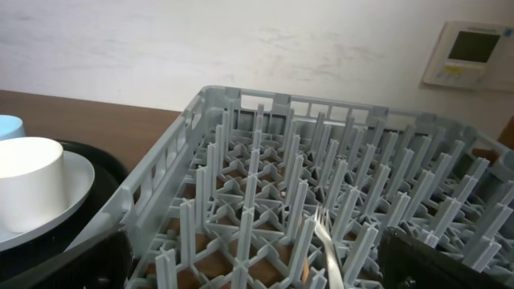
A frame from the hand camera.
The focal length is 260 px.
If this photo were printed as a transparency, would the plate near 79,169 appear on the left or right when viewed face-up?

left

If the goal is to get the plate near 79,169 nearer the photo's vertical midline, should I tap its left or right side?

left

